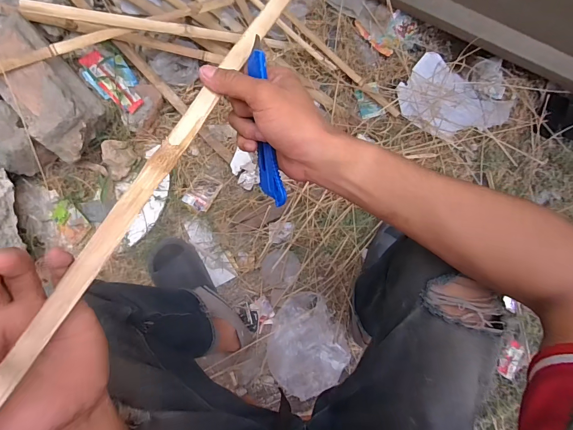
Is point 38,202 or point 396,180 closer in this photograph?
point 396,180

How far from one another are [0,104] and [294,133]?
32.54 inches

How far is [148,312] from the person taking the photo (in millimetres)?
473

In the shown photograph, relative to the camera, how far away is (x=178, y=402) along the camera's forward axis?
0.426 m

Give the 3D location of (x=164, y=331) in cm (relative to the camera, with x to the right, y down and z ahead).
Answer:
(-17.3, 16.6, 49.0)

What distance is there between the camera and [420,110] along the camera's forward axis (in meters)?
0.885

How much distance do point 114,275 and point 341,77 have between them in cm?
76.4

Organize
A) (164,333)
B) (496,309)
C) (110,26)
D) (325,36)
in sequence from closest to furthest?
(496,309) < (164,333) < (110,26) < (325,36)

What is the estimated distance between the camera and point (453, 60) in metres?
0.916

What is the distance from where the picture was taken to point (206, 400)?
46.1 cm

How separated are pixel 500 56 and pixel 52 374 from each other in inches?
44.71

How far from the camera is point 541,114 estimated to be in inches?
35.28

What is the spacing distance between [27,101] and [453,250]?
34.46 inches

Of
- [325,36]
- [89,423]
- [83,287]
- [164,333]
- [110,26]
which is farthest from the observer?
[325,36]

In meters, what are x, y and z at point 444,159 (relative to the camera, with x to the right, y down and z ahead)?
(0.401, -0.140, 0.875)

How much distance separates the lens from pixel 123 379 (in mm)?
380

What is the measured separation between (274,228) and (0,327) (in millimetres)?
656

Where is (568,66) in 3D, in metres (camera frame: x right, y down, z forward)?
(0.710, -0.373, 0.869)

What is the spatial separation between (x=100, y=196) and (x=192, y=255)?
0.267 meters

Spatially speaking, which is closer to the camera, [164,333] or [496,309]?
[496,309]

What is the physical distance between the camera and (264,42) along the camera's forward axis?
91.6 cm

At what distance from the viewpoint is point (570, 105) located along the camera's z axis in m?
0.898
